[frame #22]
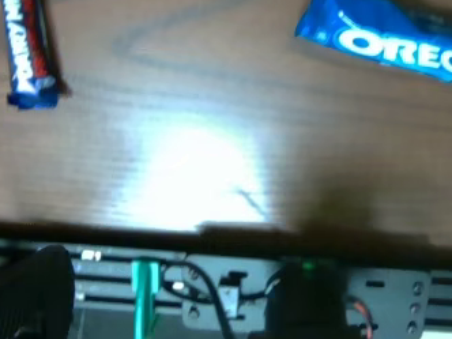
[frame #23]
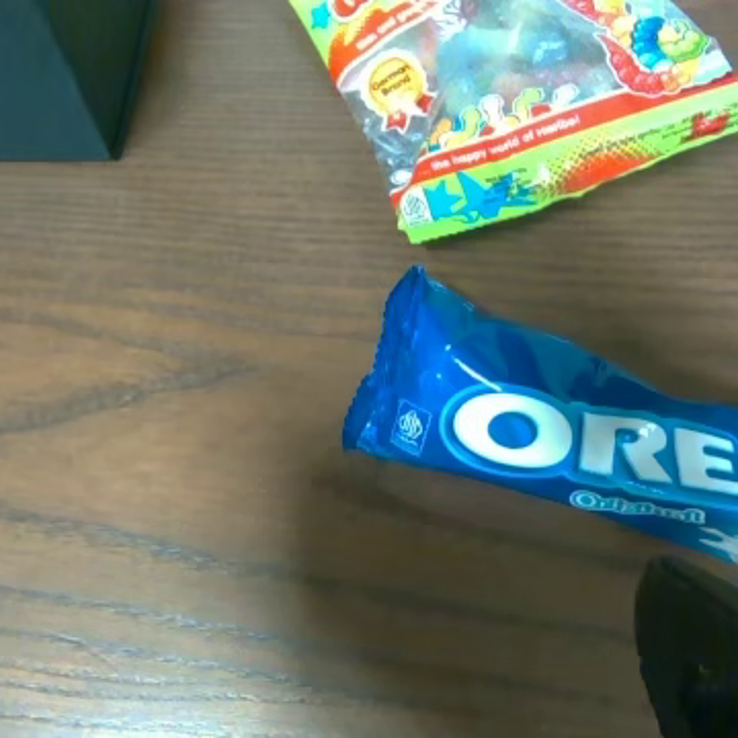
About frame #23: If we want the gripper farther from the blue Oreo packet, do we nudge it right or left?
Left.

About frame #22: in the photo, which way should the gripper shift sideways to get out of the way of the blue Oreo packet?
Left.

